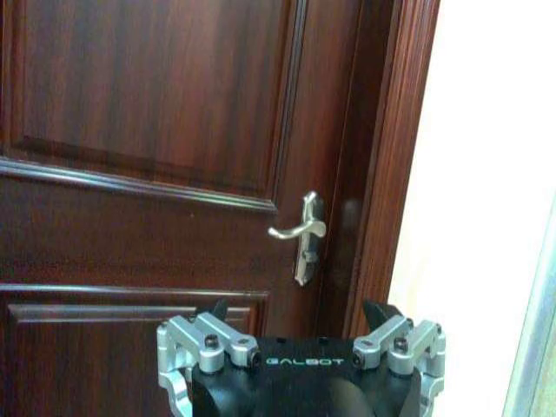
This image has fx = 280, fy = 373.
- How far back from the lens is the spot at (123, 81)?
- 16 inches
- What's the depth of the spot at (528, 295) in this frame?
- 27 inches
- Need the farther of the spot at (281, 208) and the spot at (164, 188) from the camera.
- the spot at (281, 208)
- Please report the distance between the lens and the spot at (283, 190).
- 20 inches
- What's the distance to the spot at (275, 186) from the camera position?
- 20 inches
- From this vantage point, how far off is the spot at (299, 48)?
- 19 inches
